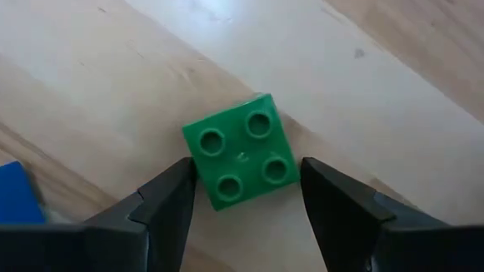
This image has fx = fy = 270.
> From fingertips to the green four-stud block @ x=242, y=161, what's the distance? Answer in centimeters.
Approx. 1.5 centimeters
